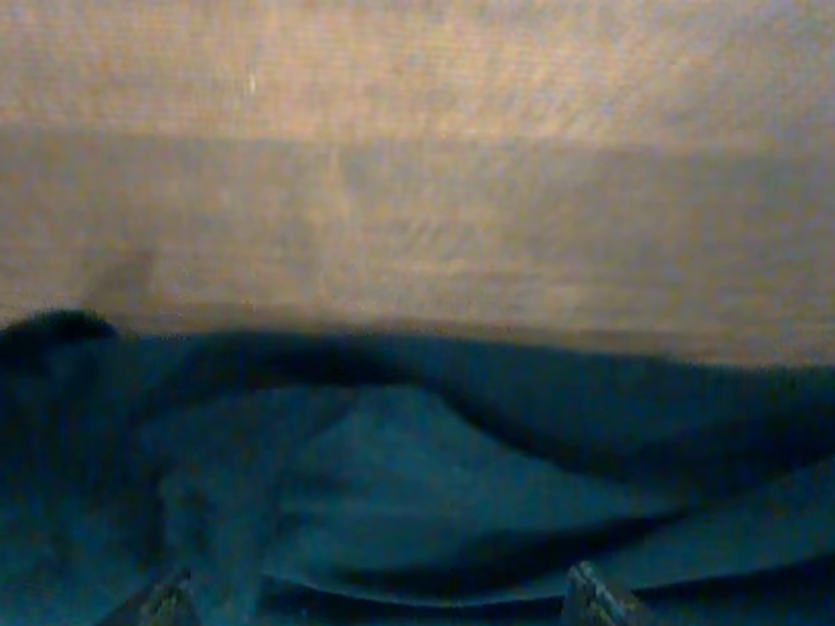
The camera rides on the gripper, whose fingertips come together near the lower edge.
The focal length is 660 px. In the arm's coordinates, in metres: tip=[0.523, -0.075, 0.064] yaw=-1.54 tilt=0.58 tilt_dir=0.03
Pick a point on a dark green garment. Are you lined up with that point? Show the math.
Dark green garment: at (377, 479)
Spot straight below the gripper: (381, 537)
Error right in the image ≈ -0.001 m
Error up in the image ≈ 0.014 m
Image right, in the arm's axes = (cos(yaw), sin(yaw)) = (cos(-1.54), sin(-1.54)) = (0.031, -1.000)
Image up, in the arm's axes = (-sin(yaw), cos(yaw)) = (1.000, 0.031)
Move = error right × image right + error up × image up = -0.001 × (0.031, -1.000) + 0.014 × (1.000, 0.031) = (0.014, 0.001) m
Target = tip + move = (0.523, -0.075) + (0.014, 0.001) = (0.537, -0.074) m
Distance to move = √(0.014² + 0.001²) = 0.014 m
Lined up (within 0.02 m)? 0.014 < 0.02, so yes
